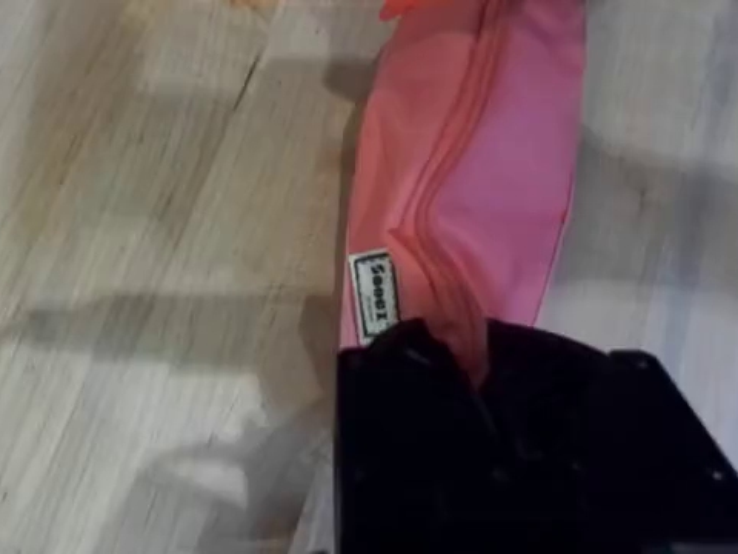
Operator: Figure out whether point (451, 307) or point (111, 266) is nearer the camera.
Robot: point (451, 307)
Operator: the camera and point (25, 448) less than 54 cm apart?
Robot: yes
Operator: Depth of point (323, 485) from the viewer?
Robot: 24.3 cm
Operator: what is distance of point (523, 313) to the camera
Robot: 21.6 cm
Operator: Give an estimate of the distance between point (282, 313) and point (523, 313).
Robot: 10.4 cm
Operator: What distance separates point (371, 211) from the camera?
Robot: 20.8 cm
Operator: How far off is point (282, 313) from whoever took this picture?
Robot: 25.2 cm
